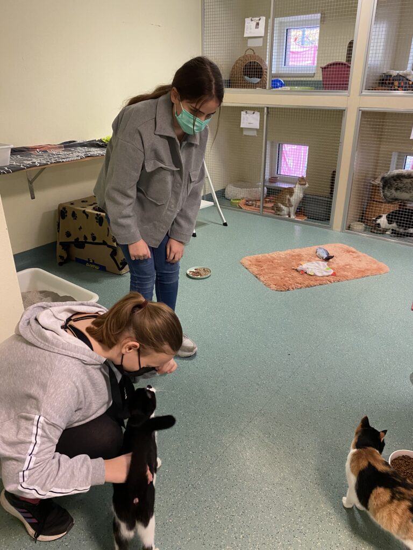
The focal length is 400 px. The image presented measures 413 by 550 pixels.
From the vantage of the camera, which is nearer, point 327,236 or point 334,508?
point 334,508

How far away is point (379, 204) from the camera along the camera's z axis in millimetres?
3395

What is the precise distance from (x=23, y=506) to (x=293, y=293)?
69.8 inches

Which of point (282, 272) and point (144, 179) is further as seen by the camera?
point (282, 272)

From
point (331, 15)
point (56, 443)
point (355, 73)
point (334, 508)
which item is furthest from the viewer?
point (331, 15)

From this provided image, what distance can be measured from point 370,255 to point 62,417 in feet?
8.60

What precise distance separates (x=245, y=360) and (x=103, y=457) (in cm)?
92

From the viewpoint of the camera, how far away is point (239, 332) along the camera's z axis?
6.68ft

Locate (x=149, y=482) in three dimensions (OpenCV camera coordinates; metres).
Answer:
(-0.14, 0.52, 0.99)

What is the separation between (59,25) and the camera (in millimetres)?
2518

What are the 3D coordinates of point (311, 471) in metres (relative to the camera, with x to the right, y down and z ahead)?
(0.35, 0.65, 1.31)

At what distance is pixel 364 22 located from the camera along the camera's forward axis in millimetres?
2781

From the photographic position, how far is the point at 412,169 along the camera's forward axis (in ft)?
9.15

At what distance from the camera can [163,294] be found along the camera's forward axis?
5.72 ft

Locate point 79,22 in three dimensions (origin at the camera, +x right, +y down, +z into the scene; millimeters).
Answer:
(-839, -1676, 2623)

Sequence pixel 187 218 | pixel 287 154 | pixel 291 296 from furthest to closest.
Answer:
pixel 287 154, pixel 291 296, pixel 187 218

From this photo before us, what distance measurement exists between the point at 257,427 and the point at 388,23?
3.16m

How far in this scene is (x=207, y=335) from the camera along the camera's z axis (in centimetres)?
201

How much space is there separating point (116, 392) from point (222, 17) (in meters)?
3.80

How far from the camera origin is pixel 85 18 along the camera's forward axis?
8.70 ft

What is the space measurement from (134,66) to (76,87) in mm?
603

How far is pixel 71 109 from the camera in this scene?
274cm

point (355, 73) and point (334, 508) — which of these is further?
point (355, 73)
